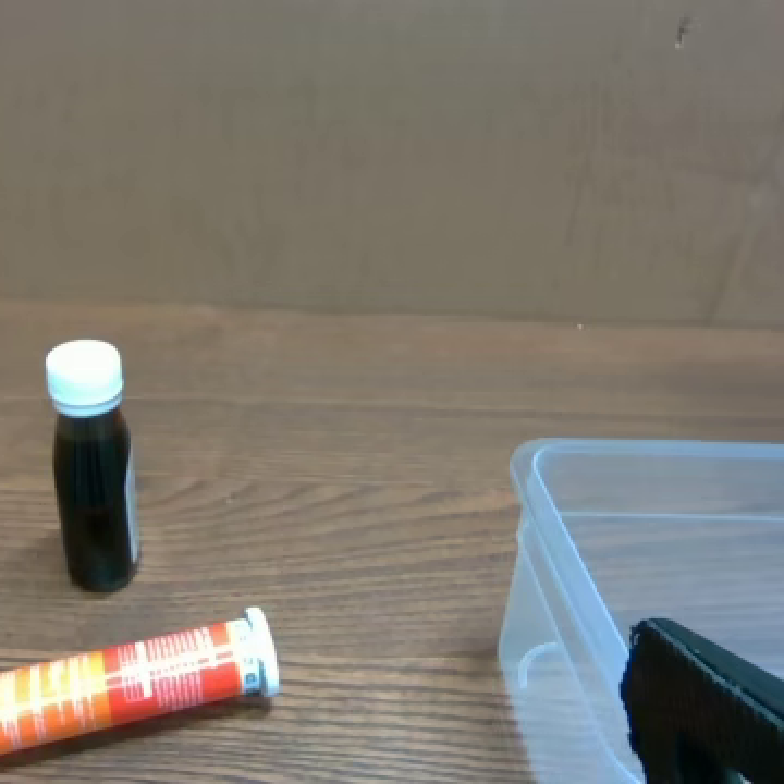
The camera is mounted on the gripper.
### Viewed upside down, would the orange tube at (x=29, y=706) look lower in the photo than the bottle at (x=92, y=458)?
no

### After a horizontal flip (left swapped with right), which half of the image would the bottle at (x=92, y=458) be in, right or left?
right

